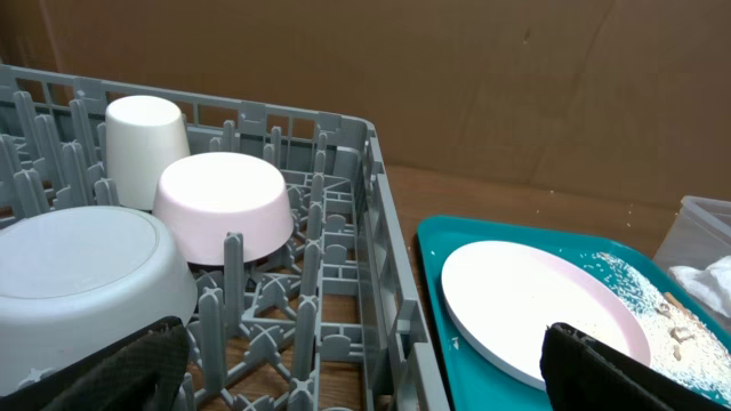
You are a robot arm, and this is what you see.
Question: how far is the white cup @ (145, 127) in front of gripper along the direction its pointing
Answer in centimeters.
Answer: 22.7 centimetres.

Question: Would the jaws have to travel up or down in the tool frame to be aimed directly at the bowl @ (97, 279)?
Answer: Down.

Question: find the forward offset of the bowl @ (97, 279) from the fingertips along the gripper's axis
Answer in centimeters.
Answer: 8.7 centimetres.

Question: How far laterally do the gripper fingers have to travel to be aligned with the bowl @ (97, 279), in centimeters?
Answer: Left by 14.2 centimetres.

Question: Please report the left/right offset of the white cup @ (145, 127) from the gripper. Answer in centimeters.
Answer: Left by 18.0 centimetres.

